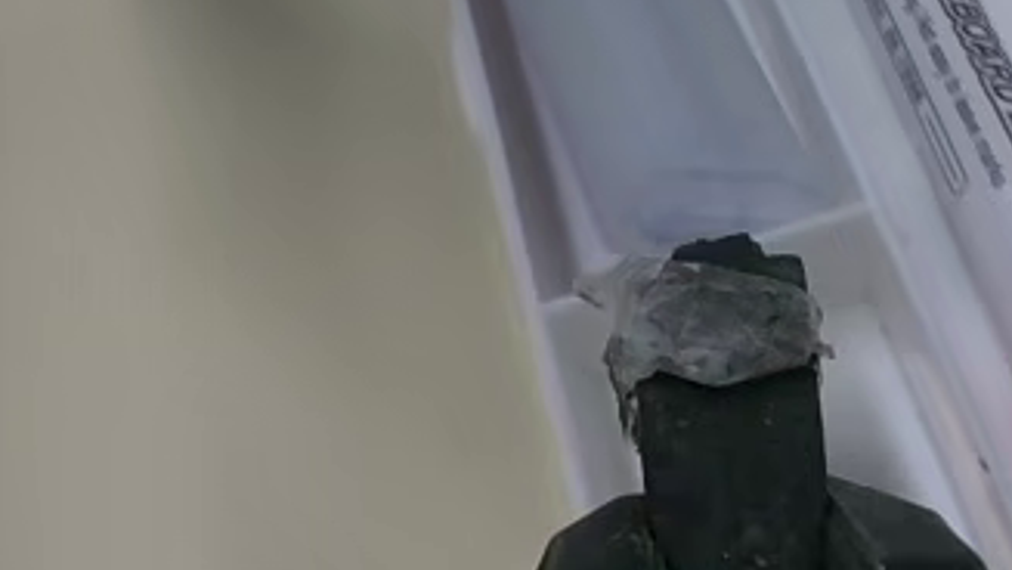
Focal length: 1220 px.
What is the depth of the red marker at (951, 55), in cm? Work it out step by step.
True span ≈ 1.3 cm
Endpoints: (892, 85), (994, 34)
Apparent span = √((994 − 892)² + (85 − 34)²) = 114 px
Distance from the camera = focal length × true span ÷ apparent span = 1220 × 1.3 ÷ 114 = 13.9 cm
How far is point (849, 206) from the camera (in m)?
0.143
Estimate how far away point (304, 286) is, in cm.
15.7
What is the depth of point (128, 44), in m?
0.186
